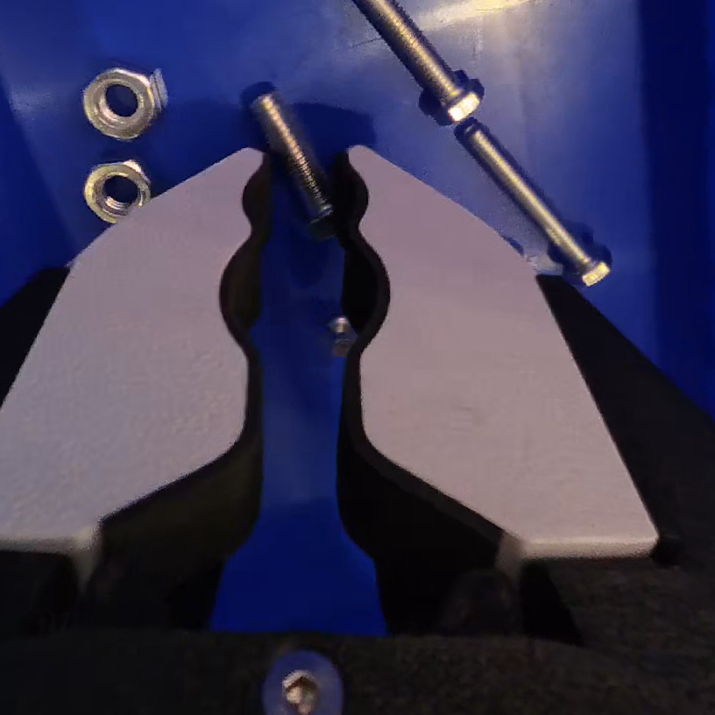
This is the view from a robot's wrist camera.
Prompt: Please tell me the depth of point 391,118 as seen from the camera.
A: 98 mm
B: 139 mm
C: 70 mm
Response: B: 139 mm

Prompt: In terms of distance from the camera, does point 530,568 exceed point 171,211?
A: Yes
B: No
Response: B: No

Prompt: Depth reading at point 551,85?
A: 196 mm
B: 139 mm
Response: B: 139 mm

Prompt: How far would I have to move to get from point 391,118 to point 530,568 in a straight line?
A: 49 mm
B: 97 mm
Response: B: 97 mm

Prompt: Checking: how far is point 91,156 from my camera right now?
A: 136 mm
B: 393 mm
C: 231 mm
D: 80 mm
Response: A: 136 mm

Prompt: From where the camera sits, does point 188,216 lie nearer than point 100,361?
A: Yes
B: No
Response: B: No

